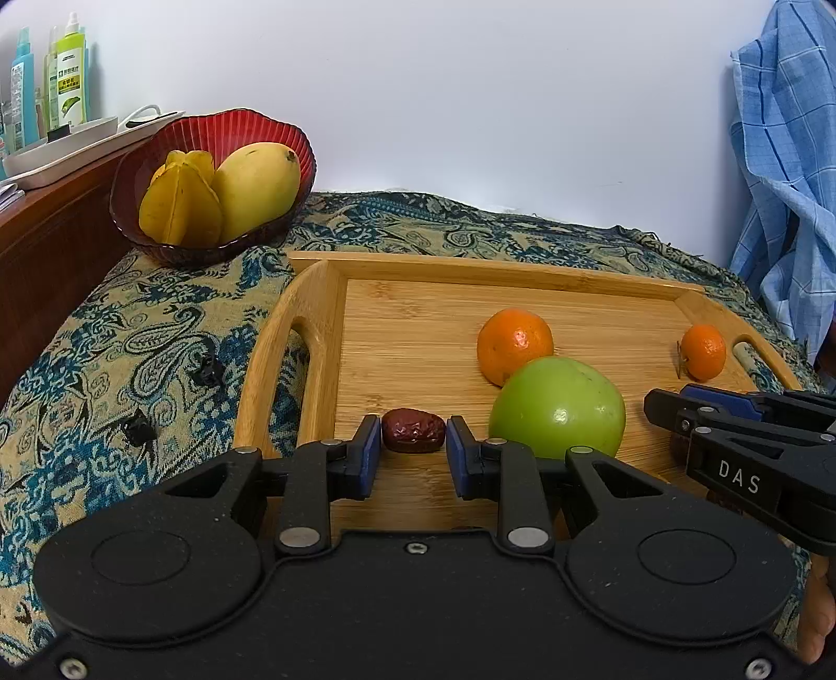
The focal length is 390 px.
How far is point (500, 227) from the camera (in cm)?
44.5
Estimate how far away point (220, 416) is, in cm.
18.1
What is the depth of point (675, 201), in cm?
55.9
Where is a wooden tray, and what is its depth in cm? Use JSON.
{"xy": [324, 293], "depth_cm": 24.1}
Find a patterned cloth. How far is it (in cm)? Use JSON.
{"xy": [131, 356], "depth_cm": 21.3}
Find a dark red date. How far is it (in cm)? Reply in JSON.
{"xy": [413, 437], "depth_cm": 15.3}
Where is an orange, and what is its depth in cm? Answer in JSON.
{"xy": [515, 346], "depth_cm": 19.0}
